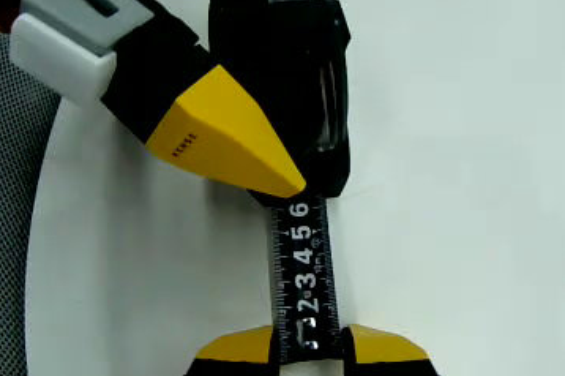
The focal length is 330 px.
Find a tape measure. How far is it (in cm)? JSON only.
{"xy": [306, 326], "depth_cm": 11.3}
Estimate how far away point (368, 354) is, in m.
0.083
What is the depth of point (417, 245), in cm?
13.7
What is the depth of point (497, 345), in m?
0.114
